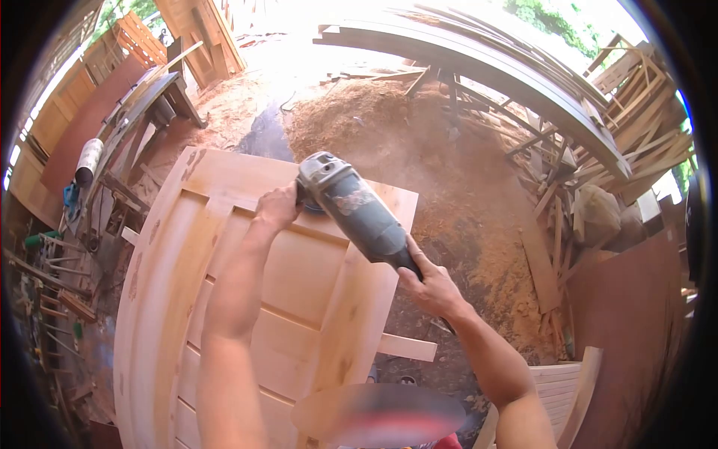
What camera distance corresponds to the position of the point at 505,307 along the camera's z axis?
131.1cm

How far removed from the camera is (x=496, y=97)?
7.034 feet

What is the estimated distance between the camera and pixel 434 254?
1507mm

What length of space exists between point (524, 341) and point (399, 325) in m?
1.092

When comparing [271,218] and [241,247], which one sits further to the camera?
[271,218]

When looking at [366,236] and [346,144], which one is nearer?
[366,236]

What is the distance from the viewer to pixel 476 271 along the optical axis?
1.423 m

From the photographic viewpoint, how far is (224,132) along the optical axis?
1.924 m

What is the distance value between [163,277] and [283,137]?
5.490ft

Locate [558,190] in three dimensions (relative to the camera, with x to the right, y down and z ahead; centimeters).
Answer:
(207.8, -38.1, 160.6)

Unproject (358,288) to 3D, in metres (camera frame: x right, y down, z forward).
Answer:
(0.011, 0.139, 0.520)

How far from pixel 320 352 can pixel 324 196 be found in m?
0.344

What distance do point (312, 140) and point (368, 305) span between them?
1531mm

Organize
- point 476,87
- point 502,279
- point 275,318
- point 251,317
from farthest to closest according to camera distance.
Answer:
point 476,87 > point 502,279 > point 275,318 > point 251,317

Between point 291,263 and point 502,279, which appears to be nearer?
point 291,263

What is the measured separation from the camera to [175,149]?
1767 millimetres

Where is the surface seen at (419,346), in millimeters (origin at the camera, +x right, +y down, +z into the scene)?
(162, 289, 493)

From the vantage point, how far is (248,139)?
1.904 m

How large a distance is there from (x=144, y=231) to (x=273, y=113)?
6.168ft

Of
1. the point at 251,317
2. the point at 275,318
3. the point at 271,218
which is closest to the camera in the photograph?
the point at 251,317

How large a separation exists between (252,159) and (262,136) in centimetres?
148.3

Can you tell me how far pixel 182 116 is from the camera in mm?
1639

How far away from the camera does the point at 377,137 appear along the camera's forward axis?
1.474 meters
